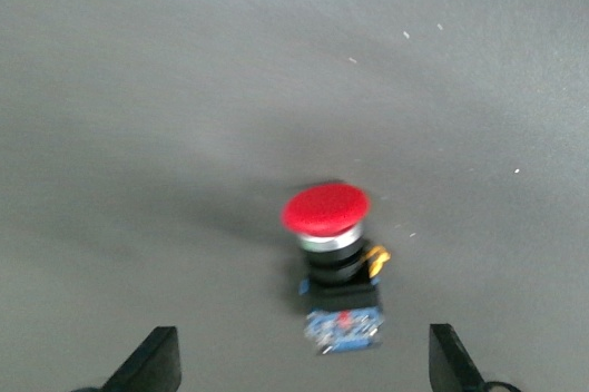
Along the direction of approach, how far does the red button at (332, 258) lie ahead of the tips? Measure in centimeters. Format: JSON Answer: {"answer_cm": 3.0}
